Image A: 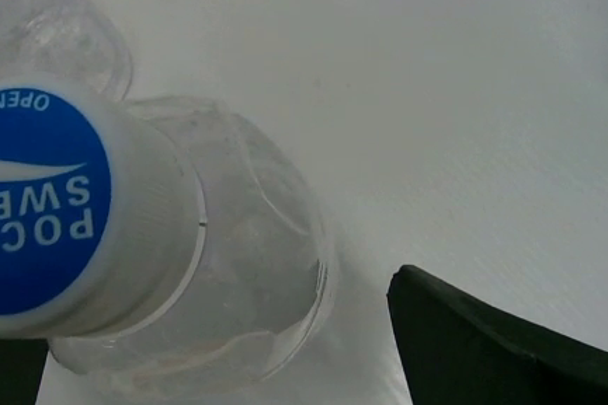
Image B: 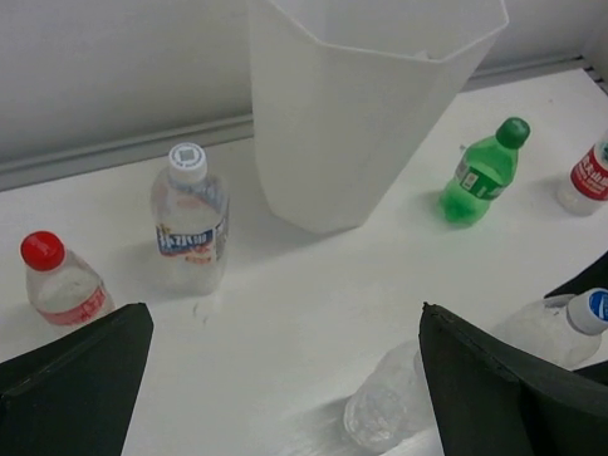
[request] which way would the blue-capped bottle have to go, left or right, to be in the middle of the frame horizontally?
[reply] left
